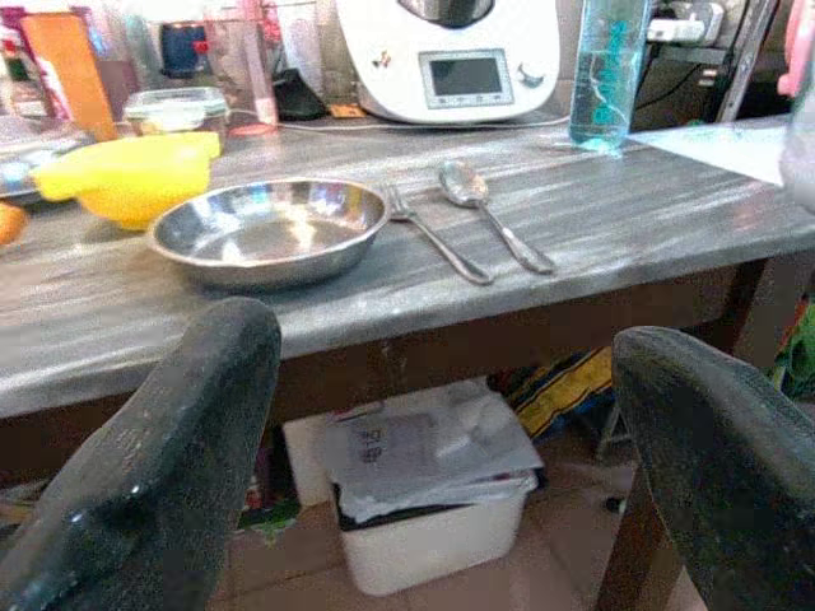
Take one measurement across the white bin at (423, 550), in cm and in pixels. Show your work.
Real size ≈ 29.0 cm
Opposite edges: (349, 566), (517, 530)
Size in the image = sqrt((517 - 349)^2 + (566 - 530)^2) = 172 px
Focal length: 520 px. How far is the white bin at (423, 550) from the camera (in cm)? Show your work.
Depth = focal length * real size / size in the image = 520 * 29.0 / 172 = 87.7 cm
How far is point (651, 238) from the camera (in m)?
0.382
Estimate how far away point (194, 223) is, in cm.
37.2
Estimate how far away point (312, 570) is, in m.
0.919
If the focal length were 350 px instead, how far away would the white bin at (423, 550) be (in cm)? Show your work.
Depth = focal length * real size / size in the image = 350 * 29.0 / 172 = 59.0 cm
